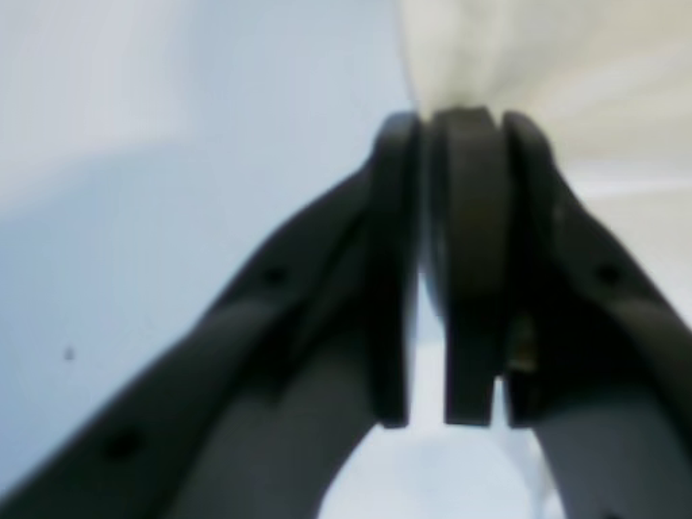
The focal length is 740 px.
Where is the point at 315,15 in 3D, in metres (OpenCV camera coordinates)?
(-0.006, -0.051, 0.153)

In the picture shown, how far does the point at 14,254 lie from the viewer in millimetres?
182

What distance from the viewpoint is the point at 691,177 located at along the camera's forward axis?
0.134 meters

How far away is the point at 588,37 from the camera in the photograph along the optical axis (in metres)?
0.129

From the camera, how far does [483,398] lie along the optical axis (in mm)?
98

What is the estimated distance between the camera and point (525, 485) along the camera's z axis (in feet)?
0.558

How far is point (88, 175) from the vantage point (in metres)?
0.173

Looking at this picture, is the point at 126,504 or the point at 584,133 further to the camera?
the point at 584,133

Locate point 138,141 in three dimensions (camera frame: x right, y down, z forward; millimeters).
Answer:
(-45, -26, 168)

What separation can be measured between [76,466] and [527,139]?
68 millimetres

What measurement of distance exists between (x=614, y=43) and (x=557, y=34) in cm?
1.1

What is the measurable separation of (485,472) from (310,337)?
0.342ft

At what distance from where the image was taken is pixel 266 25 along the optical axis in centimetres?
15.6

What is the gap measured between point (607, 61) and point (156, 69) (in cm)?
9.5

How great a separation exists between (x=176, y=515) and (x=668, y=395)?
0.142 ft

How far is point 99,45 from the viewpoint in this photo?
0.542 feet

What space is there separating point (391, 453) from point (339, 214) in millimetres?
94

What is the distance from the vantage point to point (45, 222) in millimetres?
178

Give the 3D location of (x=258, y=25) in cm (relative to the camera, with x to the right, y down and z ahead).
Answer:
(-1.8, -5.0, 15.6)

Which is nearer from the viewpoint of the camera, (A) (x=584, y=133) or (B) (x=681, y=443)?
(B) (x=681, y=443)

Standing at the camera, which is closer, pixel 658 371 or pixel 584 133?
pixel 658 371
